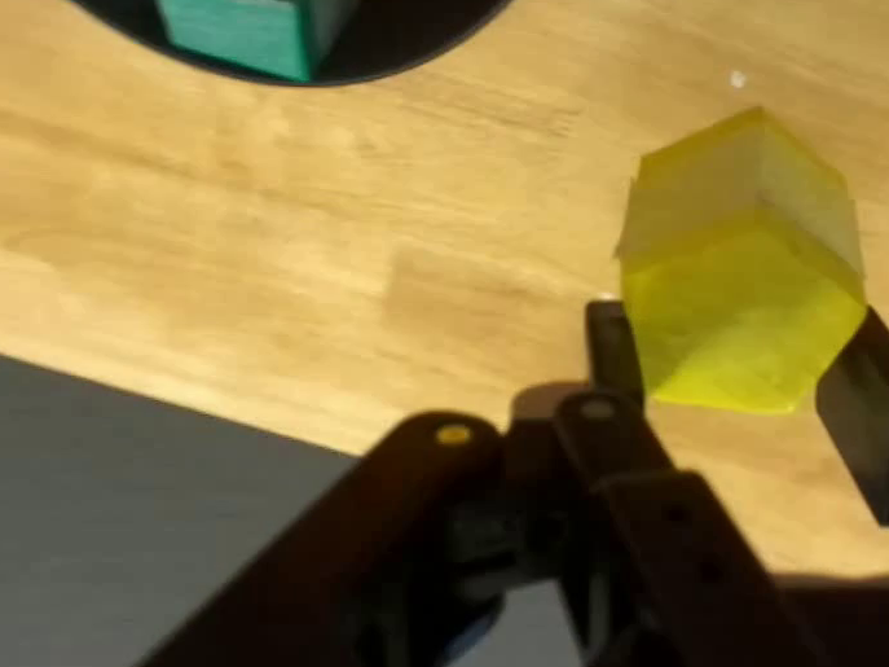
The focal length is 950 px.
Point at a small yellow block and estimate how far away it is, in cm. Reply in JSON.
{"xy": [743, 297], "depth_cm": 15.1}
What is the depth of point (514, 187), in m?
0.355
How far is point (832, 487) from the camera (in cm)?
44.4
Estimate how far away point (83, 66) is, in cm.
34.5
